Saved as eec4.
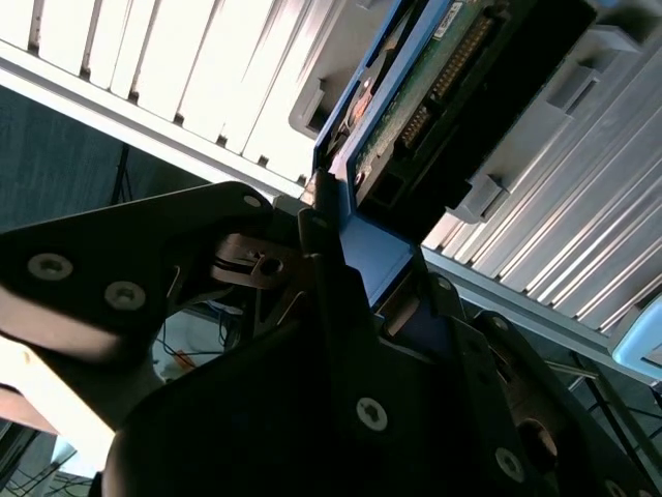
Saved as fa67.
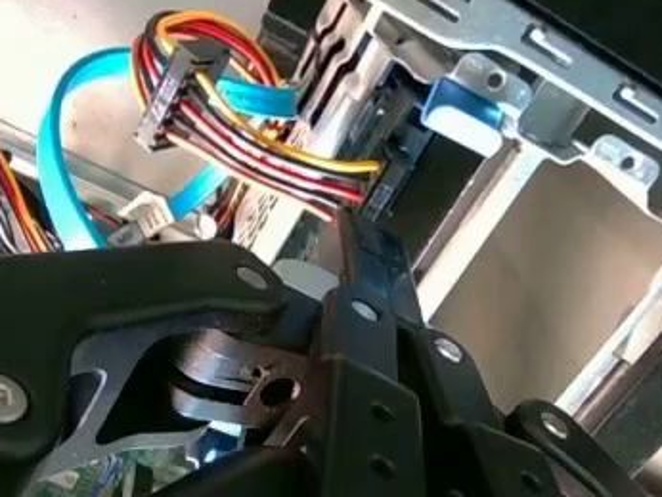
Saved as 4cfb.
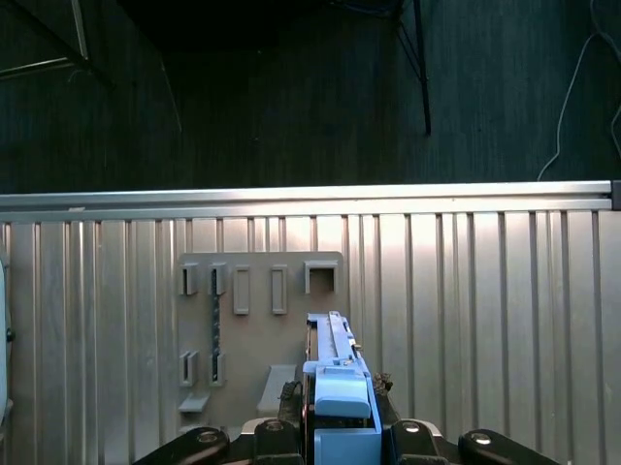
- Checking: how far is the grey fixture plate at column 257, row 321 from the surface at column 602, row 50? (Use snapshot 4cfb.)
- The distance separating the grey fixture plate at column 257, row 321 and the surface at column 602, row 50 is roughly 151.3 cm.
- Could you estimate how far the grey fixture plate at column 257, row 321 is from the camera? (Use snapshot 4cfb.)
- From where the picture was taken, the grey fixture plate at column 257, row 321 is about 47.3 cm away.
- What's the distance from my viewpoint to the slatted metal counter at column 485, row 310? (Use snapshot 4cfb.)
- The slatted metal counter at column 485, row 310 has a depth from the camera of 47.8 cm.
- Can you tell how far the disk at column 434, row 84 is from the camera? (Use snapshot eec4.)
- In camera coordinates, the disk at column 434, row 84 has a depth of 10.9 cm.
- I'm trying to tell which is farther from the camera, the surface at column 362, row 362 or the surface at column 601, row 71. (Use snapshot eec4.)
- Comparing the surface at column 362, row 362 with the surface at column 601, row 71, the object at greater depth is the surface at column 601, row 71.
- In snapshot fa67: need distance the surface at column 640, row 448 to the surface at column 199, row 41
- Measured in 3D, the distance from the surface at column 640, row 448 to the surface at column 199, row 41 is 13.6 cm.
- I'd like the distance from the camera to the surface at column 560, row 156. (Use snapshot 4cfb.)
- From the lens, the surface at column 560, row 156 is about 127.1 cm away.
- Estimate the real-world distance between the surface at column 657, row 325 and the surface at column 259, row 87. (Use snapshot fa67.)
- As the crow flies, the surface at column 657, row 325 to the surface at column 259, row 87 is 11.2 cm.
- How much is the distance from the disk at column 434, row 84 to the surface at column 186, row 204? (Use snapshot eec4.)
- The distance separating the disk at column 434, row 84 and the surface at column 186, row 204 is roughly 7.1 cm.
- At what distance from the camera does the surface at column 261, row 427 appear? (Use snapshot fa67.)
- Seen from the camera, the surface at column 261, row 427 lies at a depth of 11.4 cm.
